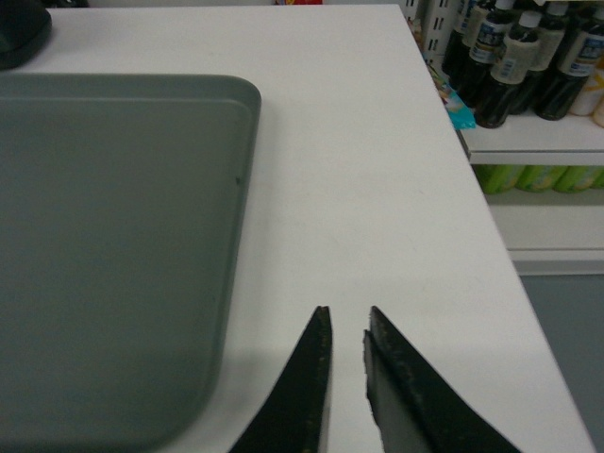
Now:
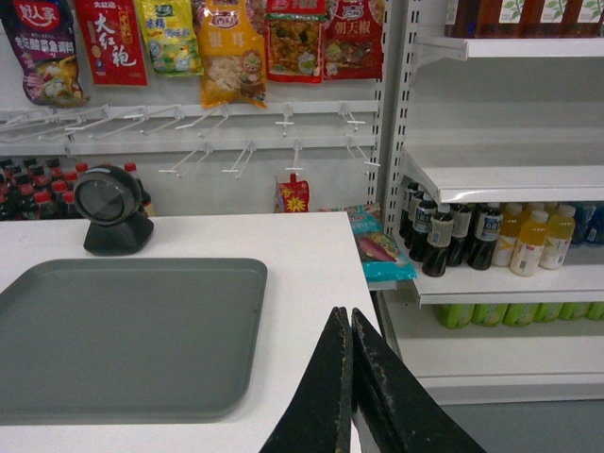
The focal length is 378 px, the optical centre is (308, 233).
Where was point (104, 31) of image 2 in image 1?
out of view
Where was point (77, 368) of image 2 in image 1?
out of view
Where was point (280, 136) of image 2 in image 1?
out of view
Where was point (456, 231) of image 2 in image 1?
[535, 61]
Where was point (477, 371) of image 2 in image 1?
[516, 245]
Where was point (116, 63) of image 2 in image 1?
out of view
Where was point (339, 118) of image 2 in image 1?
out of view
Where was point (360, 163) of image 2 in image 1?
out of view
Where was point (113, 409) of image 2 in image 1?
out of view
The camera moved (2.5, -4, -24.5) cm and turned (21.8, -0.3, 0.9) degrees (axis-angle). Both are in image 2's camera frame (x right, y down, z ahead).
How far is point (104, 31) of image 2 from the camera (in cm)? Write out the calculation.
Match in image 1: out of view, so can't triangulate
Depth ≈ 90.6 cm
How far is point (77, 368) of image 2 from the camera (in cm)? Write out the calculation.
Match in image 1: out of view, so can't triangulate
Depth ≈ 40.8 cm
